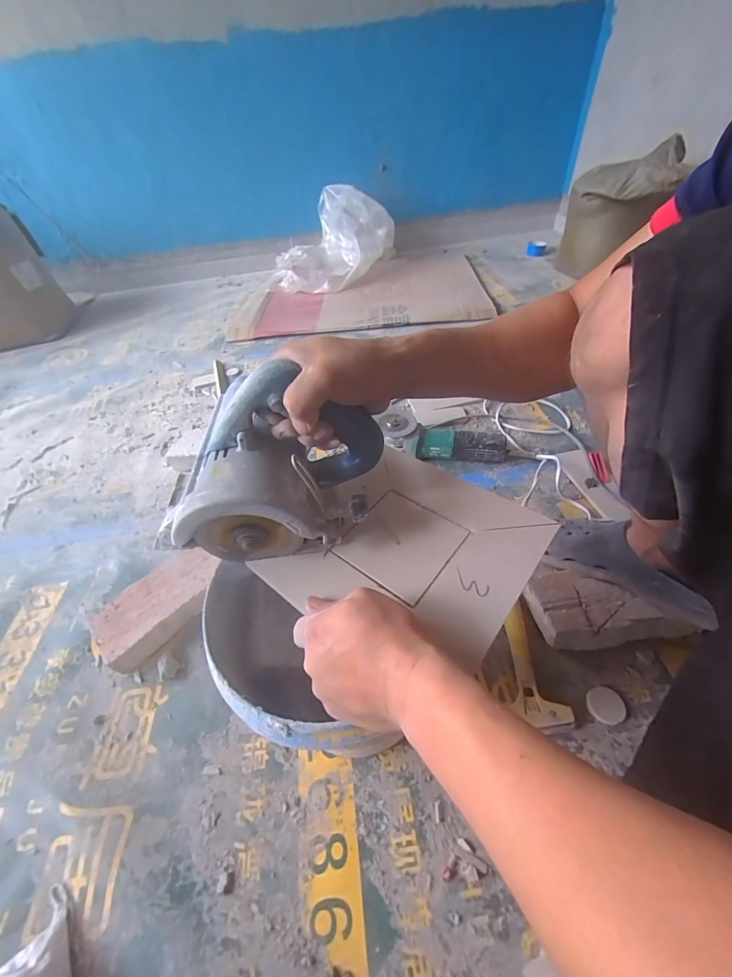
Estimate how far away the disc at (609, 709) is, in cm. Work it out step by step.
Opposite edges: (586, 707), (626, 707)
Real size ≈ 5.0 cm
Apparent size = 626 - 586 = 40 px
Focal length ≈ 360 px
Depth = focal length * real size / apparent size = 360 * 5.0 / 40 = 45.0 cm
